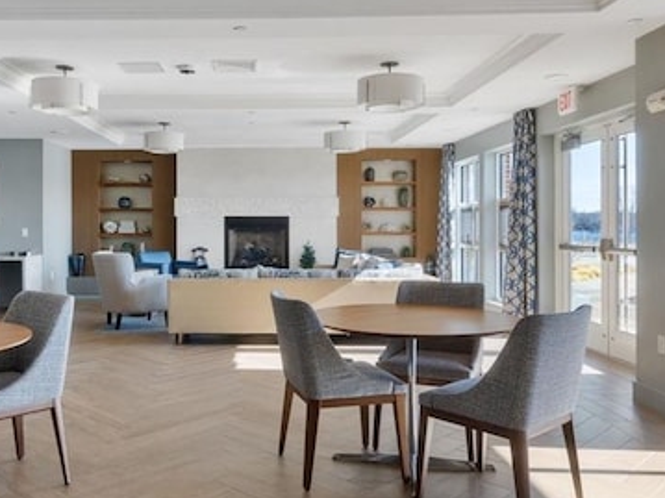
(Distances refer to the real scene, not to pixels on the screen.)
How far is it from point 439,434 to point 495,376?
1238 millimetres

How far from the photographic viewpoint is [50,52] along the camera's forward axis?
4698 mm

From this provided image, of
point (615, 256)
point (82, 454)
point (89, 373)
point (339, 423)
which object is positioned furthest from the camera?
point (615, 256)

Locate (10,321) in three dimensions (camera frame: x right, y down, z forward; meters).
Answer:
(-1.69, 0.38, 3.12)

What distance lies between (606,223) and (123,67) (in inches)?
177

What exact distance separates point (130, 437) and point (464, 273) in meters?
7.59

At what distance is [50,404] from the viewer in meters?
2.74

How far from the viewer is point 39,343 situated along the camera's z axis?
289cm

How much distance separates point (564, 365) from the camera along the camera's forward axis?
269 centimetres

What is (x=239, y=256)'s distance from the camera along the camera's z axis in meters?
10.4

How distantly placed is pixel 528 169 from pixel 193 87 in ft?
11.9

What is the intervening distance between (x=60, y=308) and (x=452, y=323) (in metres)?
1.83

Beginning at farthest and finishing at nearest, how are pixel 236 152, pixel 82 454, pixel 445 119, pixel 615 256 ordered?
pixel 236 152 > pixel 445 119 > pixel 615 256 > pixel 82 454

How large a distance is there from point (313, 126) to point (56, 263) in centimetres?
433

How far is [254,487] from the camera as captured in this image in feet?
9.45

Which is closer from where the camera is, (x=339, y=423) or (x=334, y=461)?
(x=334, y=461)

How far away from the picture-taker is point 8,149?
8234 mm

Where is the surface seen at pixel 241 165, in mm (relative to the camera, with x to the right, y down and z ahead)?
(-1507, -1374, 10216)

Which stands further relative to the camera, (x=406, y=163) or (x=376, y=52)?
(x=406, y=163)

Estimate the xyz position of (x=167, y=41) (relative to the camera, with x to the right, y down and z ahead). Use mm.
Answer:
(-1212, -1527, 4457)

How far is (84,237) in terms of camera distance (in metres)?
9.96

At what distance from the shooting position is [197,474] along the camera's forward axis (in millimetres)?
2977
